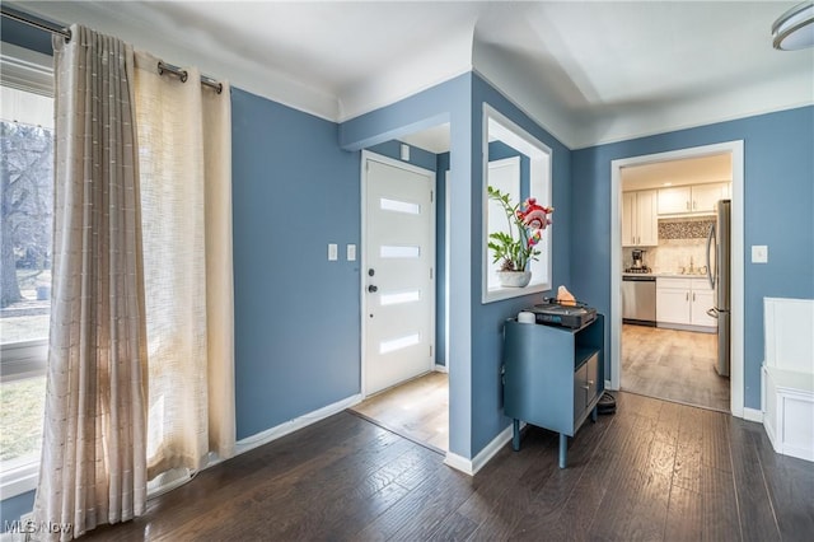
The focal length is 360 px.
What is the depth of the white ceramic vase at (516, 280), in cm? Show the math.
Endpoints: (497, 274), (531, 275)
Real size ≈ 24.4 cm
Size in pixels = sqrt((531 - 497)^2 + (275 - 274)^2) = 34 px
Distance = focal length * real size / size in pixels = 360 * 24.4 / 34 = 258.4 cm
